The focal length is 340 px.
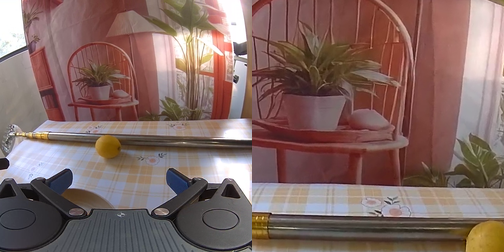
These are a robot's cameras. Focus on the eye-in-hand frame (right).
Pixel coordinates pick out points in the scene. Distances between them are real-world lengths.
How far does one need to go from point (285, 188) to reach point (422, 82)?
40.4 cm

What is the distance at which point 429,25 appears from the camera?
2.314 feet

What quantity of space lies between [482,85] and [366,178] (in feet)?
1.16

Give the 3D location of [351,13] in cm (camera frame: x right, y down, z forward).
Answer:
(-5.2, -23.9, 69.3)

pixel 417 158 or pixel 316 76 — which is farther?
pixel 417 158

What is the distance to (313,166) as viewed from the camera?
80.2 cm

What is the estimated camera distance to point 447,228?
367 mm

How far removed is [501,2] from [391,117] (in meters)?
0.36

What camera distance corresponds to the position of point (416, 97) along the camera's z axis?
0.76m

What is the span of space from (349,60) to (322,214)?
1.314 ft

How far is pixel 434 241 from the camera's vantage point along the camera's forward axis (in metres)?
0.37

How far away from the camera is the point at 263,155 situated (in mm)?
795

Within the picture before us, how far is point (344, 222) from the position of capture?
36.2 centimetres

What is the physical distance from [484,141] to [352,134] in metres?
0.31

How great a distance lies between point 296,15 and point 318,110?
0.22 m

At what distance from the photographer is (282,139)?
2.567 feet

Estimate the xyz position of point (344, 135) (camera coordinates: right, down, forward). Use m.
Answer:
(-0.076, 0.021, 0.781)

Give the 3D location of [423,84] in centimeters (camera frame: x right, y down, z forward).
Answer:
(10.0, -9.3, 75.3)

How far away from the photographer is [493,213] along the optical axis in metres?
0.45
